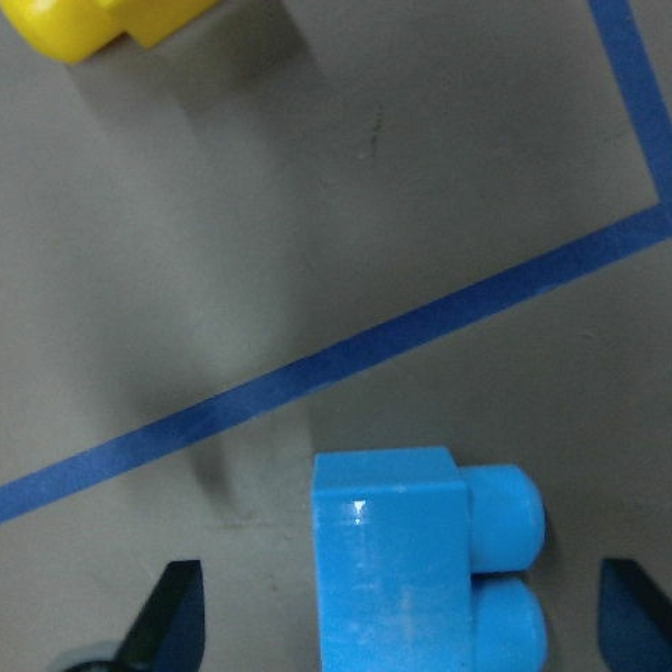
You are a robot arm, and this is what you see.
Operator: To crop the blue block near (x=412, y=525) out of the photo while keeping the yellow block near (x=66, y=28), which edge should you trim from: top or bottom?
Robot: bottom
Operator: From the camera's view, if a tape measure were pulled out from the gripper to reach the yellow block near (x=66, y=28), which way would it extend, left or right?
Robot: left
Operator: If the arms must not cross, with one working from the image's left and the other from its right, which object goes to the right arm, the yellow block near (x=66, y=28) or the blue block near (x=412, y=525)?
Robot: the blue block
